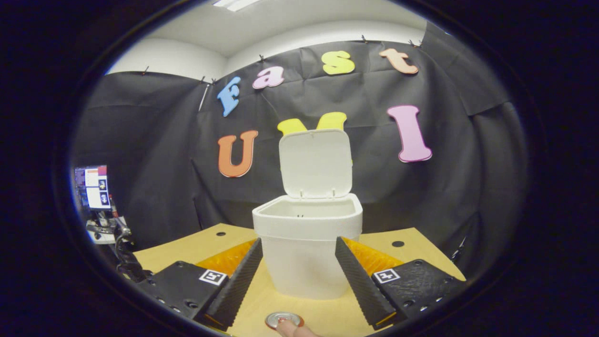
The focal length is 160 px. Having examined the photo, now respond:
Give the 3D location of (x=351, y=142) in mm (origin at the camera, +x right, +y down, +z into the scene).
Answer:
(236, -137, 656)

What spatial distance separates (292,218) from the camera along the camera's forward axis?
0.739 ft

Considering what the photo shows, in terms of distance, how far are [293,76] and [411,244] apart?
117.6 centimetres

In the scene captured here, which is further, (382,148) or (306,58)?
(306,58)

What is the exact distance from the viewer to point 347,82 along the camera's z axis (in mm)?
673

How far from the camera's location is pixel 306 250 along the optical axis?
8.78 inches

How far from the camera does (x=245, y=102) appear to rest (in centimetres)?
89.2

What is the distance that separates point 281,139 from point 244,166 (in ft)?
1.639

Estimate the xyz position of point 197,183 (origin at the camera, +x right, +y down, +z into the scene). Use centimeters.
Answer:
(-74.1, 11.5, 92.6)

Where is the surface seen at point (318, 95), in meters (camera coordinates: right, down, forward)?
(0.102, -0.447, 0.729)

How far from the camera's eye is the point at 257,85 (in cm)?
86.4

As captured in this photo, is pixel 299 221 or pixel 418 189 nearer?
pixel 299 221

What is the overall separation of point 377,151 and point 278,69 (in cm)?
86.0

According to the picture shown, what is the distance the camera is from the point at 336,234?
20.9 cm

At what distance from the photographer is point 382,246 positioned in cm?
47.1

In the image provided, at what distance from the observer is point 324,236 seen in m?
0.213

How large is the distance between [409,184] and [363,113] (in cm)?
42.9

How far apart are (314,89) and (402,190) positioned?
735mm

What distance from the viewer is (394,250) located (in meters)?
0.420

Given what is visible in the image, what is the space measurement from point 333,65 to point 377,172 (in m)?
0.740

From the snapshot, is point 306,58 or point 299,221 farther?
point 306,58

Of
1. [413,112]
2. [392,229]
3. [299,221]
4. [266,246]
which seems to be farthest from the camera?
[392,229]

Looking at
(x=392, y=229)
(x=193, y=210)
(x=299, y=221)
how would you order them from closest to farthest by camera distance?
(x=299, y=221) → (x=392, y=229) → (x=193, y=210)
